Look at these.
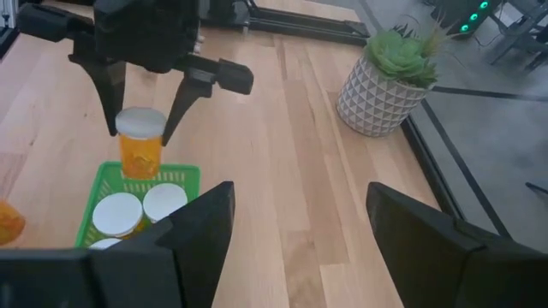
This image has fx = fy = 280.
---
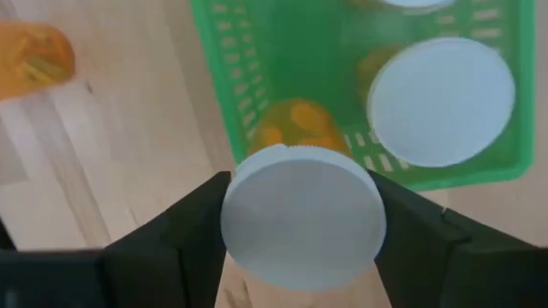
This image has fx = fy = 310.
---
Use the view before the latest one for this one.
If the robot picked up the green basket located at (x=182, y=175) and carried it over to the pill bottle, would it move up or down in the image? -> up
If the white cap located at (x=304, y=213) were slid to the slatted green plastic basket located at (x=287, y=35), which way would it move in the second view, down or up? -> up
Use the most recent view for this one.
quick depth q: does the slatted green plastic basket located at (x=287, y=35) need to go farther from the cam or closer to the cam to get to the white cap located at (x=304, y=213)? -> closer
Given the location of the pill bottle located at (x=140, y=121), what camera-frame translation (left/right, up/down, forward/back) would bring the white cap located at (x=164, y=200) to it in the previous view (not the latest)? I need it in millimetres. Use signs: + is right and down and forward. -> [-10, -81, -36]
